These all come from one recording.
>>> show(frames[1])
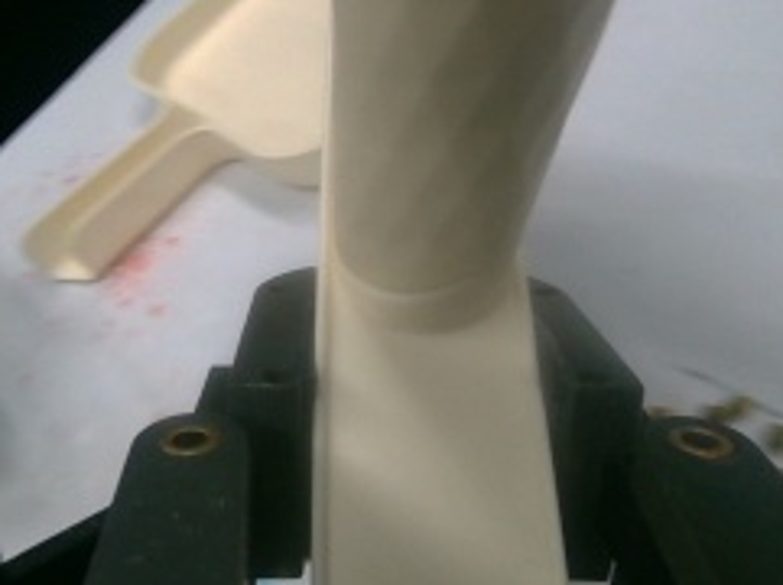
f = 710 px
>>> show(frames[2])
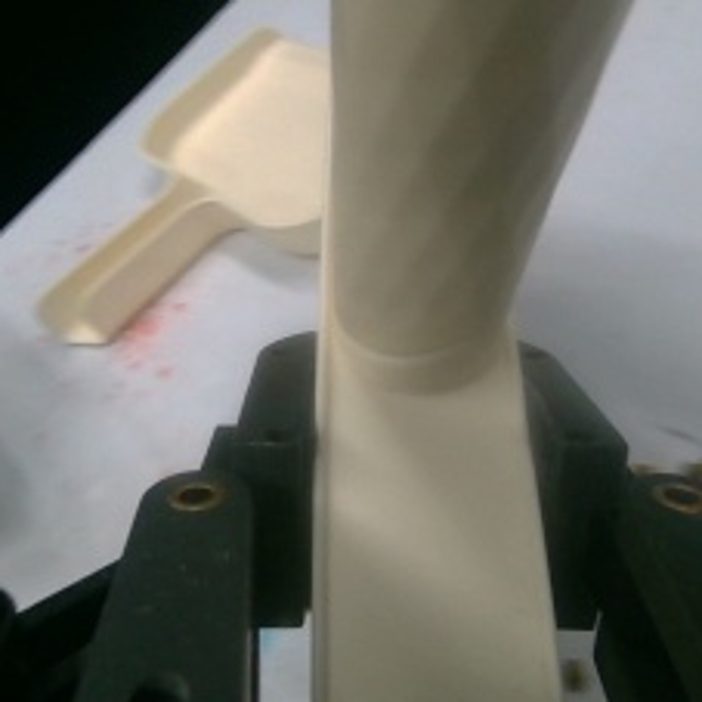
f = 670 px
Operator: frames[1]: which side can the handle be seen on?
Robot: left
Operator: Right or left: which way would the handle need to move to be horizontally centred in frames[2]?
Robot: right
